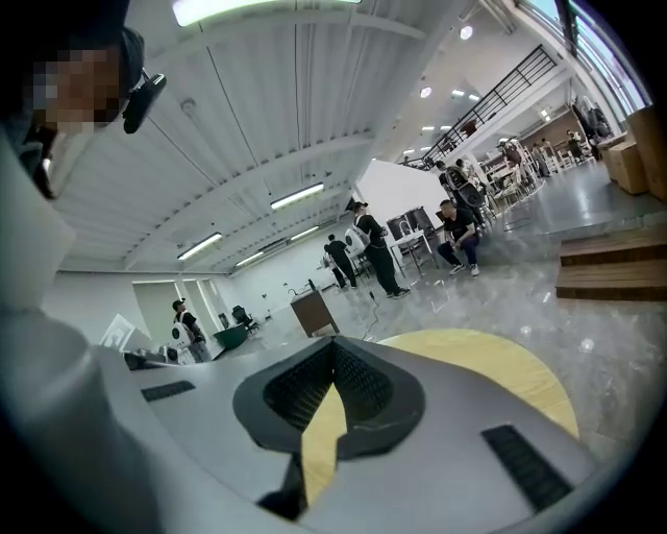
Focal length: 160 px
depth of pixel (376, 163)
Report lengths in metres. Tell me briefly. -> About 4.36 m.
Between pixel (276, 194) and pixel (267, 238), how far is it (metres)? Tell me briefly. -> Approximately 1.55 m.
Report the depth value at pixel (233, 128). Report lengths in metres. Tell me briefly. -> 1.25 m.
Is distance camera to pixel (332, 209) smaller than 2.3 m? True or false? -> False
